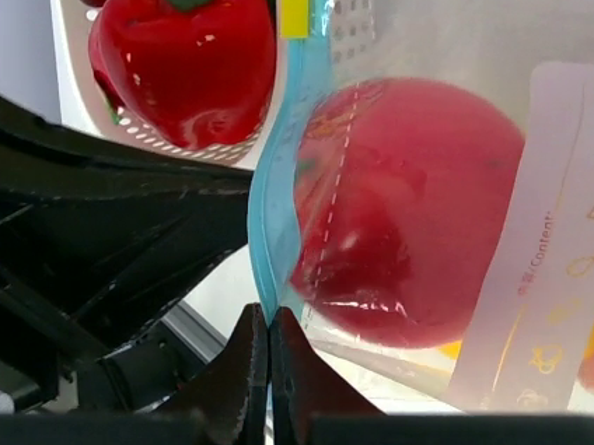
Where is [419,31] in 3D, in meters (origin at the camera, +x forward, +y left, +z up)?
(0.265, -0.058, 0.091)

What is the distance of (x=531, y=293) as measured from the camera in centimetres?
17.6

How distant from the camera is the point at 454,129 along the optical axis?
0.176 m

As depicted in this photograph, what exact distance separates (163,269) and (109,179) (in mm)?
39

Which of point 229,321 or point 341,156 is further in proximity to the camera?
point 229,321

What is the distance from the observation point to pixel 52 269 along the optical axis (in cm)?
16.2

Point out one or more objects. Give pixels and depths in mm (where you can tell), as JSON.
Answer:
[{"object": "zipper", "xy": [273, 195]}, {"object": "red pepper", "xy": [184, 48], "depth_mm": 213}, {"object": "yellow slider", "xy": [296, 13], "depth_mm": 169}]

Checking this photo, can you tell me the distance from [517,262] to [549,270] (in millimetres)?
11

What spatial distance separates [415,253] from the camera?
0.177 m

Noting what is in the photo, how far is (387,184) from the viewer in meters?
0.175

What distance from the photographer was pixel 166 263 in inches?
7.12

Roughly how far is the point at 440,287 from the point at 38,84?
638mm

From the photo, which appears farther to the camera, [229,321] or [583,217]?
[229,321]

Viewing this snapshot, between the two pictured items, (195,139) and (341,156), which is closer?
(341,156)

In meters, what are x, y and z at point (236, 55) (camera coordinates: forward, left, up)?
(0.217, 0.024, 0.066)

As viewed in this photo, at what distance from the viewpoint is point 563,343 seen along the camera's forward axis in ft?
0.590

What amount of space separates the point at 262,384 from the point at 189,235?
3.76 inches

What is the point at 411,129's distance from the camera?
17.6cm
